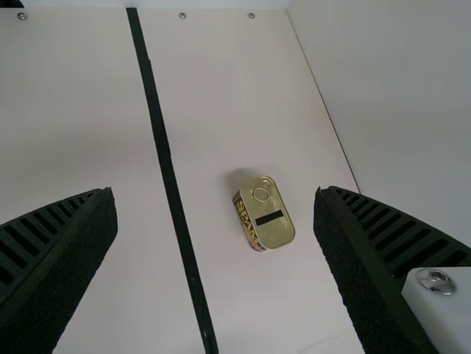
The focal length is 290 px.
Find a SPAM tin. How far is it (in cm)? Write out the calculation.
Pixel: (277, 232)
Opposite edges: (247, 178), (277, 247)
Size in the image = √((277 - 247)² + (247 - 178)²) = 75 px
Real size ≈ 10.1 cm
Distance = focal length · real size / size in the image = 290 · 10.1 / 75 = 39.1 cm
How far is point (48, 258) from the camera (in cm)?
7.4
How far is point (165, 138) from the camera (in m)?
0.445
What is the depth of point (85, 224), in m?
0.091
